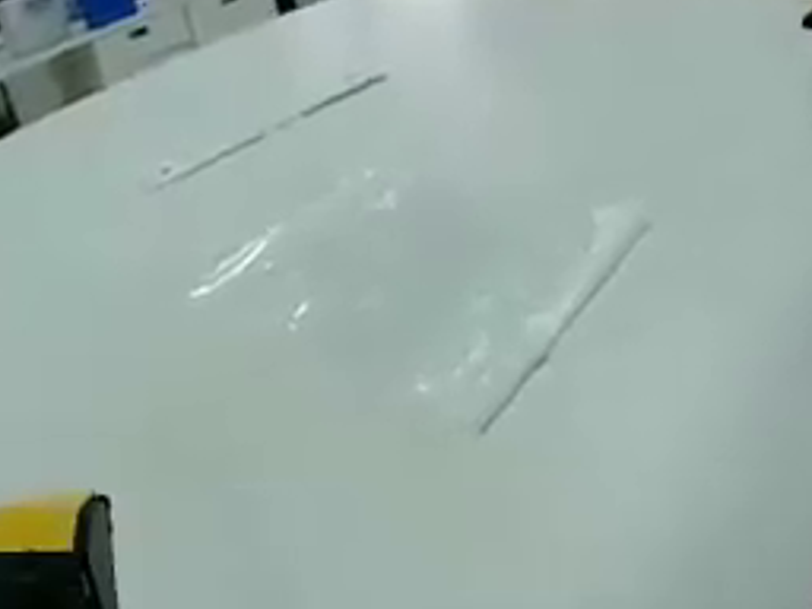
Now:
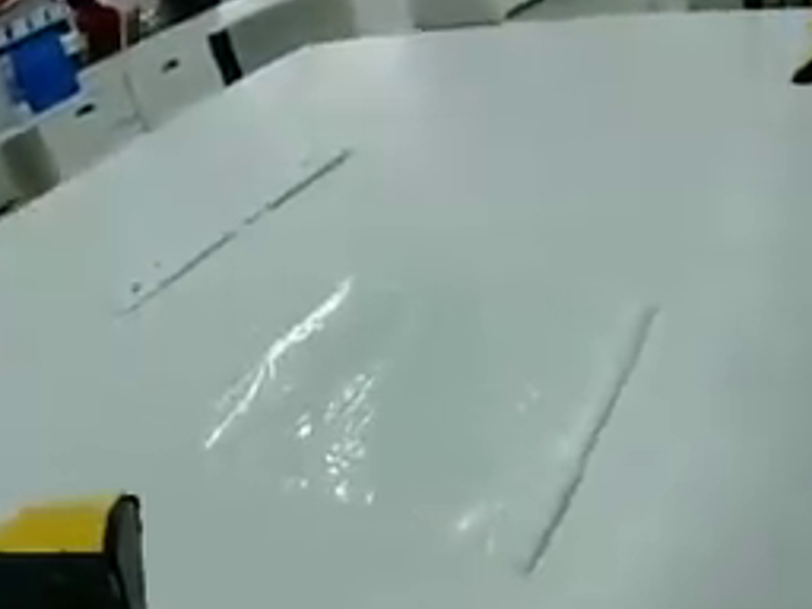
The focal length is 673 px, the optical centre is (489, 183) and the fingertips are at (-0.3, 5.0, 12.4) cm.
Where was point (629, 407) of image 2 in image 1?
[608, 300]
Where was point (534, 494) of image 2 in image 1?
[501, 366]
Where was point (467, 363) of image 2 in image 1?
[461, 249]
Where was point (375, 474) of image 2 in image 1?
[354, 334]
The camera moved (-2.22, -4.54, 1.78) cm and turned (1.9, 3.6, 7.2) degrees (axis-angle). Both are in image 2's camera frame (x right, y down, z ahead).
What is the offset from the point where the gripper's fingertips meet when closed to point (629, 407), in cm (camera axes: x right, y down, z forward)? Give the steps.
In image 1: (608, 300)
Lens distortion: too large to triangulate
Estimated depth ≈ 30.4 cm
Right of the camera ≈ 6.7 cm
Down from the camera ≈ 10.7 cm
From the fingertips = (right, down, depth) − fingertips = (6.7, 10.7, 30.4) − (-0.3, 5.0, 12.4) = (7.0, 5.7, 18.0) cm
Is that point where the fingertips would close? no
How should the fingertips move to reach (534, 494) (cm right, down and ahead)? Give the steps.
In image 1: (501, 366)
Lens distortion: too large to triangulate
Estimated depth ≈ 27.2 cm
Right of the camera ≈ 2.0 cm
Down from the camera ≈ 13.6 cm
From the fingertips = (right, down, depth) − fingertips = (2.0, 13.6, 27.2) − (-0.3, 5.0, 12.4) = (2.3, 8.6, 14.8) cm
Is that point where the fingertips would close? no
